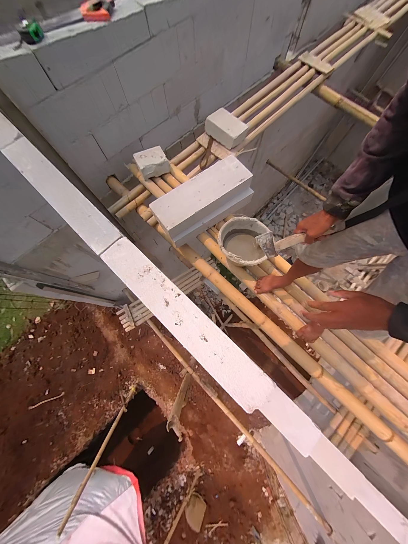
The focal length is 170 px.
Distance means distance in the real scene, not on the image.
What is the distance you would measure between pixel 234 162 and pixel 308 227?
2.401ft

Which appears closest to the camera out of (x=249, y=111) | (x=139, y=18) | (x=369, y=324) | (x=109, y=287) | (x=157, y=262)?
(x=369, y=324)

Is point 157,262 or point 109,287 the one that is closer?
point 109,287

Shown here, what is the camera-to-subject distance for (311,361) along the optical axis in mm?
1031

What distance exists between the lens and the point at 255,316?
1.100 meters

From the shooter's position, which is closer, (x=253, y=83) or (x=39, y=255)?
(x=39, y=255)

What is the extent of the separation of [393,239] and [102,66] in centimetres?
154.1

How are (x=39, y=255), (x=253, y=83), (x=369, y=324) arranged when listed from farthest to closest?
1. (x=253, y=83)
2. (x=39, y=255)
3. (x=369, y=324)

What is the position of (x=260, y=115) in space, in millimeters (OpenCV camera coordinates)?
(483, -1341, 1489)

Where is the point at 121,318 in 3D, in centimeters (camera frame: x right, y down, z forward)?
(-120.5, 67.7, 252.3)

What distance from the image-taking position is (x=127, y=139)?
123.9 cm

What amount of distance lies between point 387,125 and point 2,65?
52.40 inches

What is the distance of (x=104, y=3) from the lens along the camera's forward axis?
78.9 centimetres

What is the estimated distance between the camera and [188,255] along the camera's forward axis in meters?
1.216

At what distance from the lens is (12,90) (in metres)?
0.741

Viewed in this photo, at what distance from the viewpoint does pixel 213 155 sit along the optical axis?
1.348m

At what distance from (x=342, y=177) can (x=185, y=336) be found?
0.547 m

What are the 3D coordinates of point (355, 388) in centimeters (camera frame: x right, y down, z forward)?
(80.1, 62.0, 91.7)

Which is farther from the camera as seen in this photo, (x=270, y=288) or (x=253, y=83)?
(x=253, y=83)

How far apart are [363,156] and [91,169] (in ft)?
4.938

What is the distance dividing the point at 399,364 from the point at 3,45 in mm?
2340

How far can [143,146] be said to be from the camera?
4.510ft

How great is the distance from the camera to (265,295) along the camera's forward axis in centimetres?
105.4
